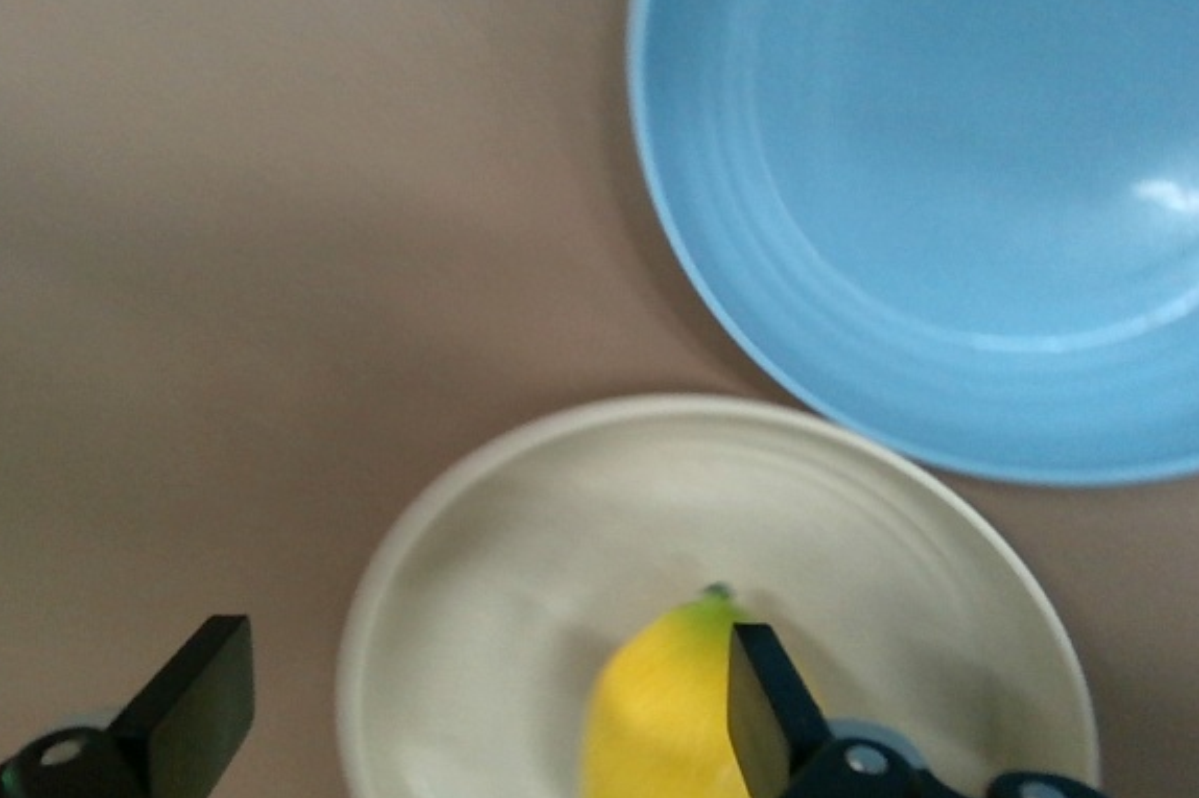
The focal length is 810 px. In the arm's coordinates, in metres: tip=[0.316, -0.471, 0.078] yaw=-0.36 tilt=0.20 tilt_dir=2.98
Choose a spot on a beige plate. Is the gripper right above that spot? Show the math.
Beige plate: pixel (475, 558)
Spot straight below the gripper: (552, 547)
Error right in the image: about -0.023 m
Error up in the image: about -0.004 m
Image right, in the arm's axes = (cos(yaw), sin(yaw)) = (cos(-0.36), sin(-0.36)) = (0.936, -0.352)
Image up, in the arm's axes = (-sin(yaw), cos(yaw)) = (0.352, 0.936)
Move = error right * image right + error up * image up = -0.023 * (0.936, -0.352) + (-0.004) * (0.352, 0.936) = (-0.023, 0.004) m
Target = tip + move = (0.316, -0.471) + (-0.023, 0.004) = (0.293, -0.467) m
Distance to move = sqrt((-0.023)^2 + 0.004^2) = 0.023 m
Lined up (within 0.02 m)? 0.023 >= 0.02, so no
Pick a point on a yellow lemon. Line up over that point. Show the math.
Yellow lemon: pixel (659, 734)
Spot straight below the gripper: (552, 547)
Error right in the image: about 0.032 m
Error up in the image: about -0.029 m
Image right, in the arm's axes = (cos(yaw), sin(yaw)) = (cos(-0.36), sin(-0.36)) = (0.936, -0.352)
Image up, in the arm's axes = (-sin(yaw), cos(yaw)) = (0.352, 0.936)
Move = error right * image right + error up * image up = 0.032 * (0.936, -0.352) + (-0.029) * (0.352, 0.936) = (0.020, -0.038) m
Target = tip + move = (0.316, -0.471) + (0.020, -0.038) = (0.336, -0.509) m
Distance to move = sqrt(0.020^2 + (-0.038)^2) = 0.043 m
Lined up already (within 0.02 m)? 0.043 >= 0.02, so no
